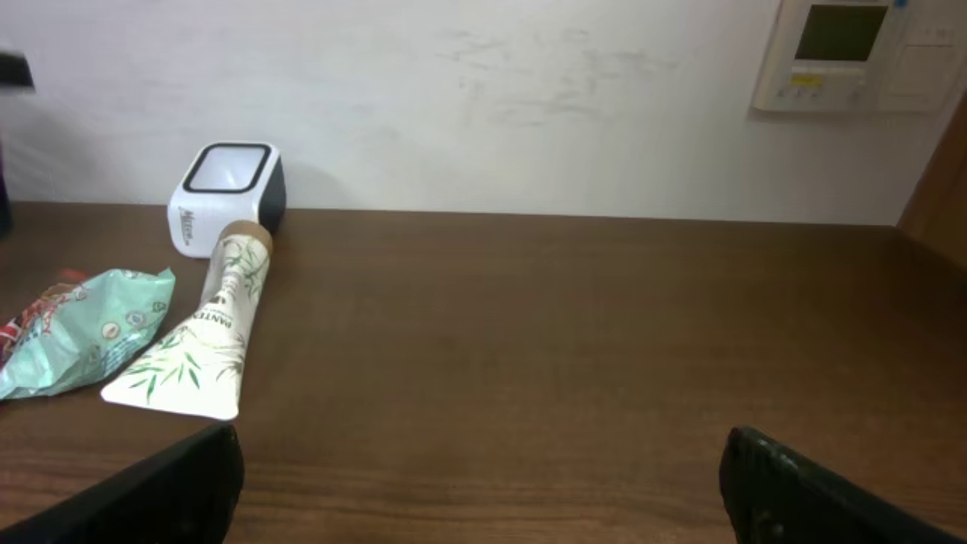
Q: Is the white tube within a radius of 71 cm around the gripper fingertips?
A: Yes.
